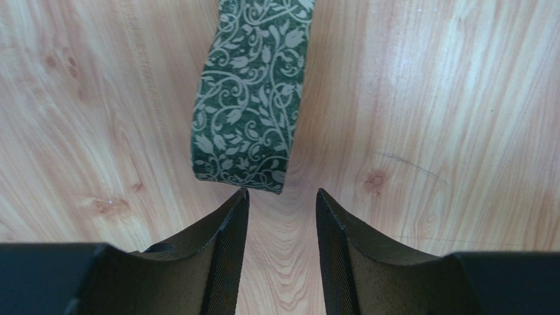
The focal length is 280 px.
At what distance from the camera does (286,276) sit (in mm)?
205

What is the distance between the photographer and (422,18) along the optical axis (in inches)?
4.54

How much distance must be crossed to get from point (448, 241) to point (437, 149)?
0.067 m

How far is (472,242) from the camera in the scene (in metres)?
0.172

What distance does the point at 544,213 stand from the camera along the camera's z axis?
0.157 meters

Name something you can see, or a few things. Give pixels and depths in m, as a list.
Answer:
- necktie [250, 111]: 0.098 m

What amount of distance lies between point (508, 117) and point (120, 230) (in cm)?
23.9

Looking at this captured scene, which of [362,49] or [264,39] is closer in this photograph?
[264,39]

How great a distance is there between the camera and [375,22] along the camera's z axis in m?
0.118

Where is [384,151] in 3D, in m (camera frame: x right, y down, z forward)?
(0.052, -0.005, 0.147)

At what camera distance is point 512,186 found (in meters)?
0.150

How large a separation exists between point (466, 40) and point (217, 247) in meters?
0.127

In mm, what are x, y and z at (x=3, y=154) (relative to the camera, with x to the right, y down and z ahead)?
(-172, -4, 173)

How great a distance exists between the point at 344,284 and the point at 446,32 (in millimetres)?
109

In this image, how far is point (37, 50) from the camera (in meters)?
0.138

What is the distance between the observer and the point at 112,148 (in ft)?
0.534

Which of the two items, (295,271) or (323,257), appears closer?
(323,257)

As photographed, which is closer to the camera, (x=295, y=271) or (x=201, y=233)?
(x=201, y=233)
